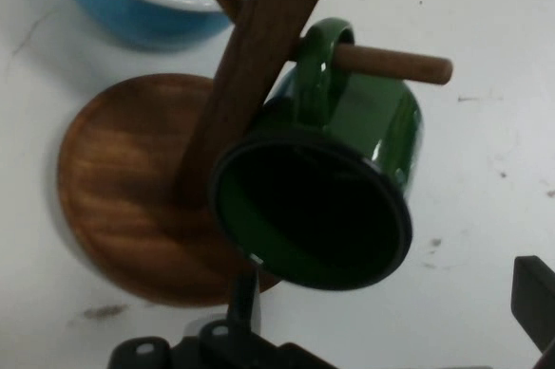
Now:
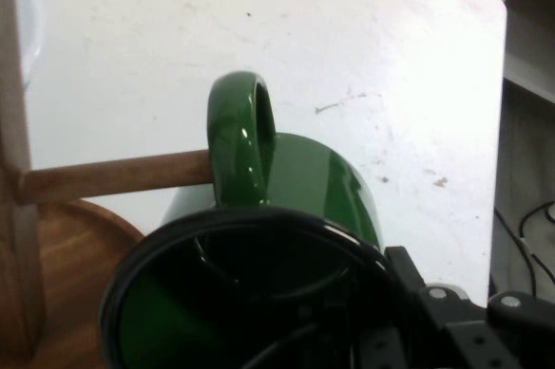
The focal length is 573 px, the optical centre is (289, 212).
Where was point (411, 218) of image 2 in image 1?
[518, 214]
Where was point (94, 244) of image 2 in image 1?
hidden
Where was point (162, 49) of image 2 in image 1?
[345, 9]
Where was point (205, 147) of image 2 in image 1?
hidden
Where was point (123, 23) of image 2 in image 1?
out of view
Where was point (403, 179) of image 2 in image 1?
[519, 180]
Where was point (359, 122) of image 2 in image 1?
[493, 120]
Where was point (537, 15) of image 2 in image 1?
out of view
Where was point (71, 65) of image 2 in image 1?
hidden
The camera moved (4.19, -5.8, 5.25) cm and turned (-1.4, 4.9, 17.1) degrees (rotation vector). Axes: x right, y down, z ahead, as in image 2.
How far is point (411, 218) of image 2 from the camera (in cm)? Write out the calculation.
Same point in image 1: (518, 214)
Lens distortion: small
Without the rotation = (518, 214) rotated by (1.4, -4.9, -17.1) degrees = (453, 142)
Parallax in y = 142 - 218 = -76 px
Pixels from centre = 142 - 212 = -70 px
Depth = (focal length * move down - pixels from centre * move ahead) / parallax = (573 * (-5.8) - (-70) * 5.25) / (-76) = (-3323.4 - (-367.5)) / (-76) = -2955.9 / (-76) = 38.9 cm
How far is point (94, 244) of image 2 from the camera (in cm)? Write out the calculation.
Same point in image 1: hidden, so can't triangulate
Depth by eye: about 29.3 cm
